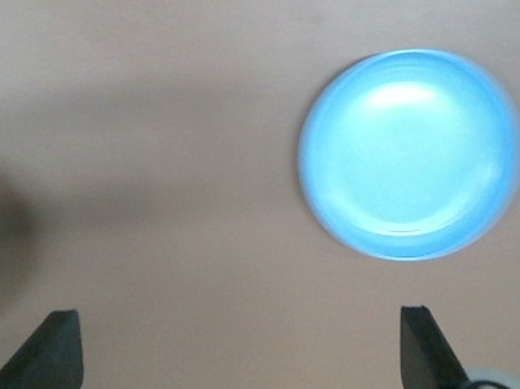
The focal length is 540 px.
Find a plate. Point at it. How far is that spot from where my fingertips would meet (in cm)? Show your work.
Where the fingertips would meet: at (241, 316), depth ~ 16.4 cm
Plate: at (411, 142), depth ~ 51.5 cm
Ahead = object depth - fingertip depth = 51.5 - 16.4 = 35.1 cm
Right of the fingertips ~ 13.8 cm
Down from the fingertips ~ -3.9 cm
Distance = sqrt(ahead**2 + right**2 + down**2) = sqrt(35.1**2 + 13.8**2 + (-3.9)**2) = 37.9 cm
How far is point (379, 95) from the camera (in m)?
0.510
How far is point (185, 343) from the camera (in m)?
0.539
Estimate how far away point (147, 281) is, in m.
0.532
